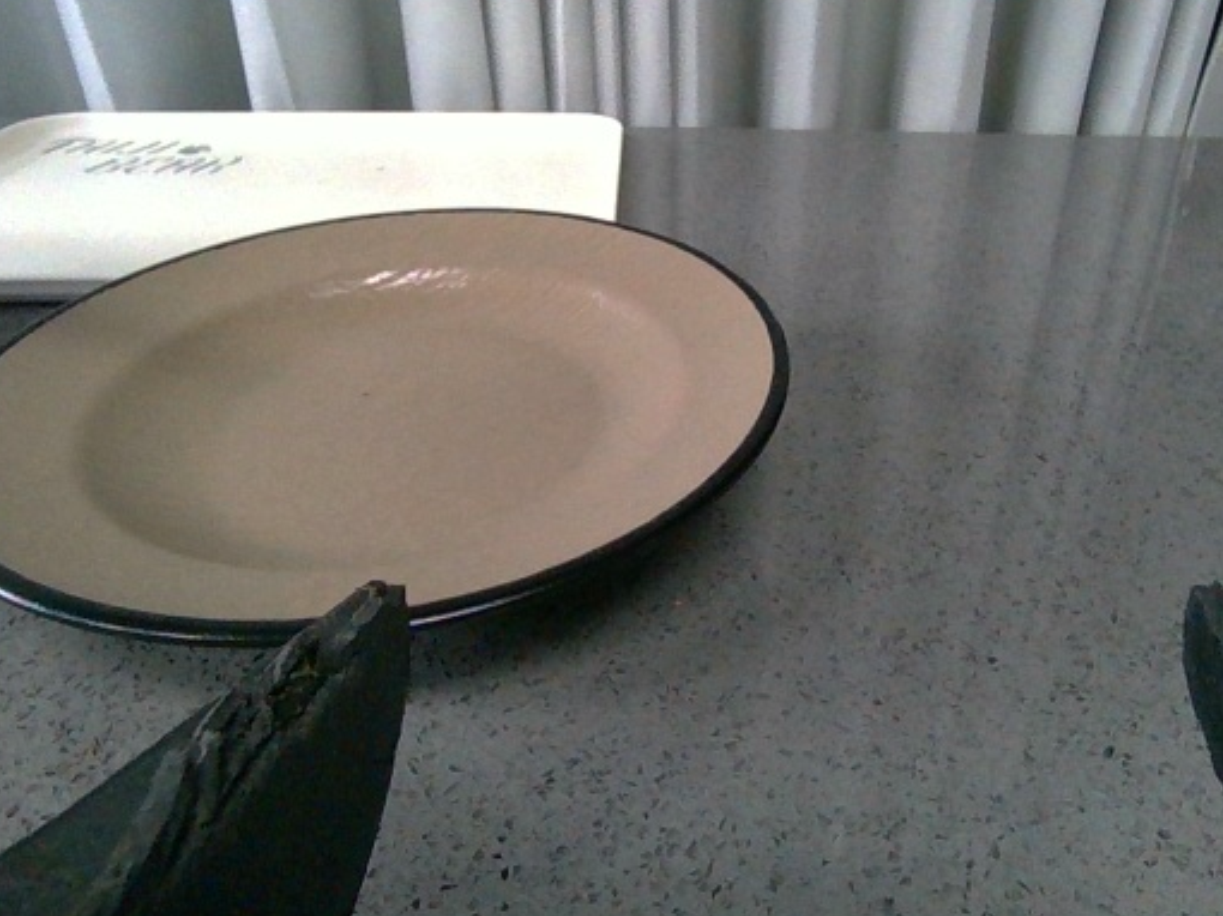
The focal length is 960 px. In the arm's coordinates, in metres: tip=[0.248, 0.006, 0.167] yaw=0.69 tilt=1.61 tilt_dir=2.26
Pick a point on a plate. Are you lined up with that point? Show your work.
Plate: pixel (363, 399)
Going straight down, the gripper lands: below the image
Offset right in the image ≈ -0.120 m
Offset up in the image ≈ 0.197 m
Image right, in the arm's axes = (cos(yaw), sin(yaw)) = (cos(0.69), sin(0.69)) = (0.771, 0.637)
Image up, in the arm's axes = (-sin(yaw), cos(yaw)) = (-0.637, 0.771)
Move = offset right × image right + offset up × image up = -0.120 × (0.771, 0.637) + 0.197 × (-0.637, 0.771) = (-0.218, 0.075) m
Target = tip + move = (0.248, 0.006) + (-0.218, 0.075) = (0.030, 0.081) m
Length of the move = √((-0.218)² + 0.075²) = 0.231 m
Lined up (within 0.02 m)? 0.231 ≥ 0.02, so no
